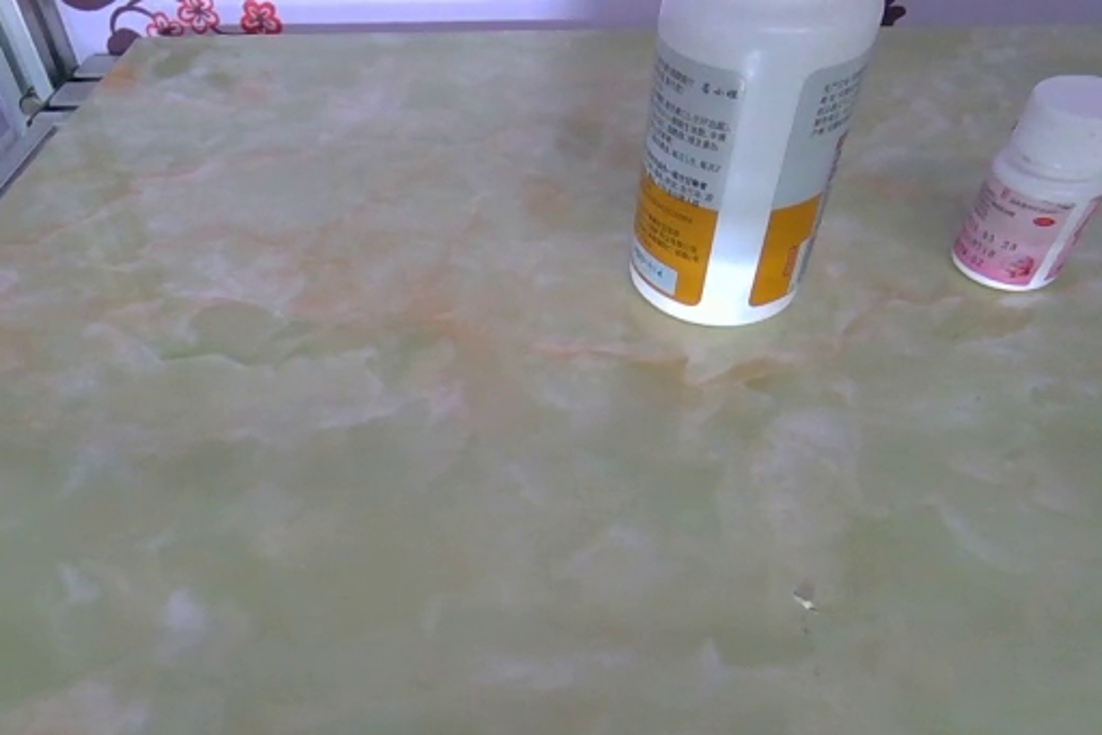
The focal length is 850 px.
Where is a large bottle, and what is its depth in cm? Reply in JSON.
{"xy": [749, 134], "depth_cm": 19.9}
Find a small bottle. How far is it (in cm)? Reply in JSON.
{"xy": [1049, 179], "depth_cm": 22.0}
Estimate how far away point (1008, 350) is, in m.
0.230
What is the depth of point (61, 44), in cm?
43.2
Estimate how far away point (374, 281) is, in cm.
27.1
